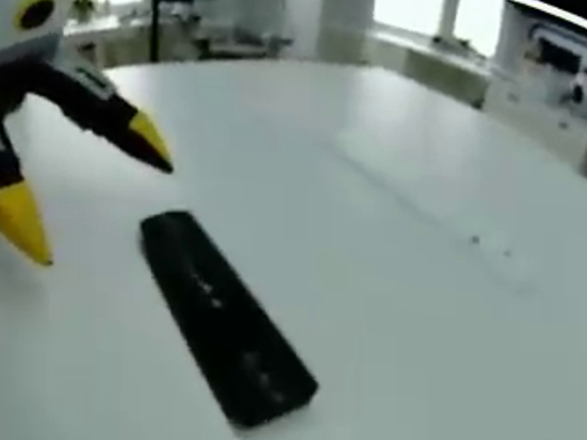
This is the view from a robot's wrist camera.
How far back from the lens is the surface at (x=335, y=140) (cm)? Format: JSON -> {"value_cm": 44.3}
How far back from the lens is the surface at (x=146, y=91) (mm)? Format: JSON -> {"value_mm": 533}
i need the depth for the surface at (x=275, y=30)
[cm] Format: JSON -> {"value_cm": 295.2}
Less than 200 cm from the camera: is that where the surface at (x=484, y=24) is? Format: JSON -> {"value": false}
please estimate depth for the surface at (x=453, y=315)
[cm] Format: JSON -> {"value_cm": 22.6}
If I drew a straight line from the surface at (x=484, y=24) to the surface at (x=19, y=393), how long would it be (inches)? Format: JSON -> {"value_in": 194.4}
